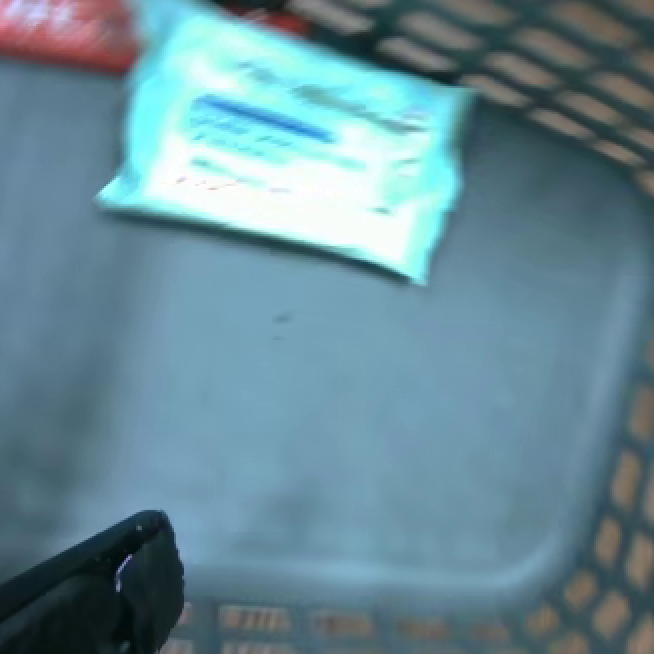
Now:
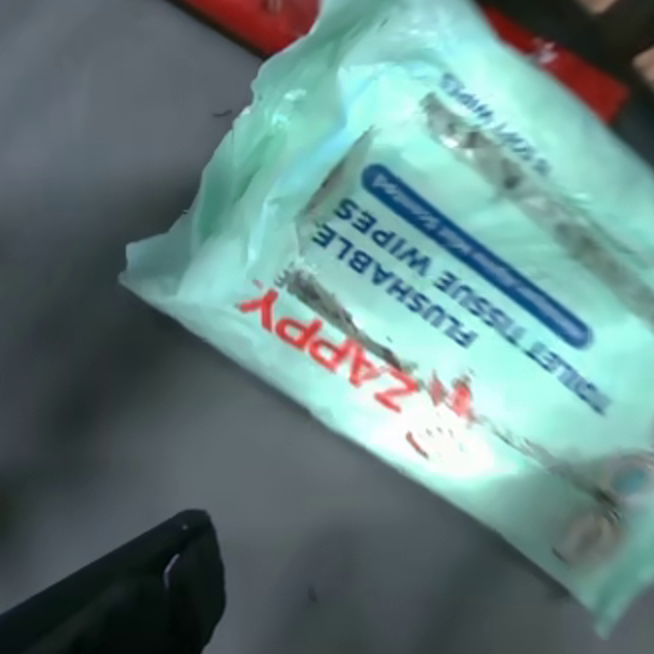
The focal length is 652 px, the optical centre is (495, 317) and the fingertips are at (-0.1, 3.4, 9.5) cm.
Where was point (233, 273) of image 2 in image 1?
[163, 171]
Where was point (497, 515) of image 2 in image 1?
[339, 239]
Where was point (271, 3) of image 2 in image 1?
[111, 46]
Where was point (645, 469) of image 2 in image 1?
[397, 190]
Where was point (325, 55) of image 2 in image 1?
[156, 57]
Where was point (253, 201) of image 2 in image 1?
[157, 135]
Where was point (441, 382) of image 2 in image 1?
[281, 185]
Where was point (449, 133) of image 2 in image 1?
[230, 68]
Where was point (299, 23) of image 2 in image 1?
[129, 52]
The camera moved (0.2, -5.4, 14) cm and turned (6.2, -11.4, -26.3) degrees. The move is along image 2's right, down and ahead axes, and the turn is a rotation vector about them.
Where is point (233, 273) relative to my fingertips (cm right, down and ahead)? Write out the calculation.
Match in image 1: (163, 171)
Lens distortion: small
With the camera's turn undone = (163, 171) rotated by (-6.2, 11.4, 26.3) degrees = (388, 157)
Disparity in x = 388 - 233 = 155 px
Pixels from centre = 388 - 495 = -107 px
Depth = (focal length × move right - pixels from centre × move ahead) / disparity = (652 × 0.2 - (-107) × 14) / 155 = (130.4 - (-1498)) / 155 = 1628.4 / 155 = 10.5 cm
Right of the camera = (x - centre x) × depth / focal length = (233 - 495) × 10.5 / 652 = -4.2 cm
Down from the camera = (y - centre y) × depth / focal length = (273 - 317) × 10.5 / 652 = -0.7 cm
Offset = (right, down, depth) - fingertips = (-4.2, -0.7, 10.5) - (-0.1, 3.4, 9.5) = (-4.1, -4.1, 1.0) cm
Would closing now pinch that exact spot? no
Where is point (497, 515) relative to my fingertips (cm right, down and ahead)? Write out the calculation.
Match in image 1: (339, 239)
Lens distortion: small
With the camera's turn undone = (339, 239) rotated by (-6.2, 11.4, 26.3) degrees = (501, 279)
Disparity in y = 279 - 515 = -236 px
Pixels from centre = 279 - 317 = -38 px
Depth = (focal length × move down - pixels from centre × move ahead) / disparity = (652 × (-5.4) - (-38) × 14) / (-236) = (-3520.8 - (-532)) / (-236) = -2988.8 / (-236) = 12.7 cm
Right of the camera = (x - centre x) × depth / focal length = (497 - 495) × 12.7 / 652 = 0.0 cm
Down from the camera = (y - centre y) × depth / focal length = (515 - 317) × 12.7 / 652 = 3.9 cm
Offset = (right, down, depth) - fingertips = (0.0, 3.9, 12.7) - (-0.1, 3.4, 9.5) = (0.1, 0.5, 3.2) cm
Would closing now pinch that exact spot? no
